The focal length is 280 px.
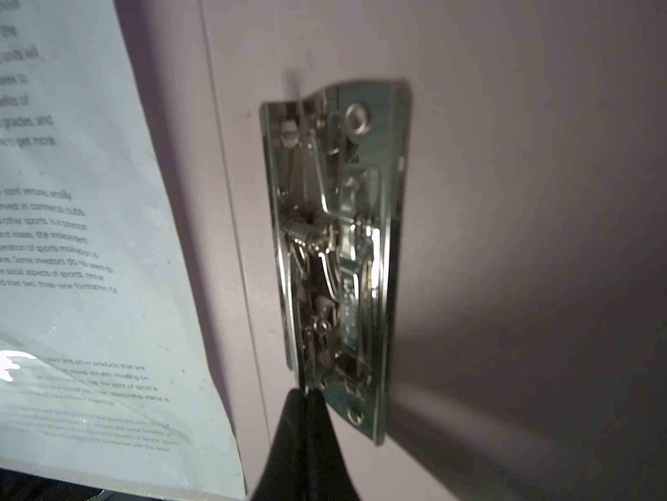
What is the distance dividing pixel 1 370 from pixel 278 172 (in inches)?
8.07

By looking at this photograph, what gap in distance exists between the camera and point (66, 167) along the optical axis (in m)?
0.087

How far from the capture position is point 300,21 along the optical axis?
58mm

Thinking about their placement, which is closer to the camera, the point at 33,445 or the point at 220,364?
the point at 220,364

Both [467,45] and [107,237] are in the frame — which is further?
[107,237]

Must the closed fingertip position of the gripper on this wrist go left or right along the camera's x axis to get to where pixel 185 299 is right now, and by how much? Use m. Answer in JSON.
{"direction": "left", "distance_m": 0.048}

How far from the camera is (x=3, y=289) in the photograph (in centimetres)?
11.5

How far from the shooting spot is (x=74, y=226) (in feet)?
0.317

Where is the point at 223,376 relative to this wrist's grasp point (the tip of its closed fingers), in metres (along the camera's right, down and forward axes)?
(-0.039, 0.004, 0.026)

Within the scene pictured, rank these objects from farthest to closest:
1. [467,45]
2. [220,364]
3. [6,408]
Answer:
[6,408], [220,364], [467,45]

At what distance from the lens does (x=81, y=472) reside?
18.5cm

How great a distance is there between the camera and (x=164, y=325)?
11.2 centimetres

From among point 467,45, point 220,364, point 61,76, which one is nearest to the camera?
point 467,45

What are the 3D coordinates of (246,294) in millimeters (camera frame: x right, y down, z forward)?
(-32, 15, 98)

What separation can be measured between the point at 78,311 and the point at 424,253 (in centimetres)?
14.5

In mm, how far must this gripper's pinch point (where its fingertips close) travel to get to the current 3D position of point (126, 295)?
82

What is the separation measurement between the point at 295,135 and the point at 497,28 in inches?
1.63

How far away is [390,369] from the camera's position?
0.087m

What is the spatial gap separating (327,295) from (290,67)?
2.18 inches

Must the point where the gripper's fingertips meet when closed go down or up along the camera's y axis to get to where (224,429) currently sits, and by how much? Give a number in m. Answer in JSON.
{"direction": "down", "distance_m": 0.036}

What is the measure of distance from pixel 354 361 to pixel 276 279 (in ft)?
0.112

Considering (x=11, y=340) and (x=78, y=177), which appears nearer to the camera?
(x=78, y=177)

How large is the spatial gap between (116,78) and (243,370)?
0.345ft

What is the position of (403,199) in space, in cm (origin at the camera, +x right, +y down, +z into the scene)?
(1.5, -1.1, 6.5)

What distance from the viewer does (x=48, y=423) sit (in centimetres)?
16.0

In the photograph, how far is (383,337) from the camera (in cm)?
8.0

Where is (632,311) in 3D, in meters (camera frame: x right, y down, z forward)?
(0.048, 0.009, 0.051)
